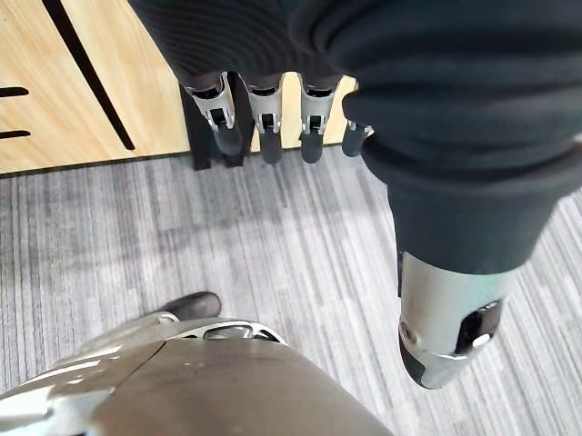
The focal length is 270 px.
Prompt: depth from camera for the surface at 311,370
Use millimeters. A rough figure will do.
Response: 136 mm

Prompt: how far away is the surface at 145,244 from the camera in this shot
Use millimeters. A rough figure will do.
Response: 552 mm

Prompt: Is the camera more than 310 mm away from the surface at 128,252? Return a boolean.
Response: true

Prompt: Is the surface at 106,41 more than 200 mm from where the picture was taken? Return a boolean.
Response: true

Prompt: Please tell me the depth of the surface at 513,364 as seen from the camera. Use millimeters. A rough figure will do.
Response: 654 mm

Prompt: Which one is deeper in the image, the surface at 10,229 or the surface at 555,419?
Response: the surface at 555,419

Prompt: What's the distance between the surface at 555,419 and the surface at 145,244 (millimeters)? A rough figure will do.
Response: 1006 mm

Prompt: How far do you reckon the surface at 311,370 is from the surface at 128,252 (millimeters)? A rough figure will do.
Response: 529 mm

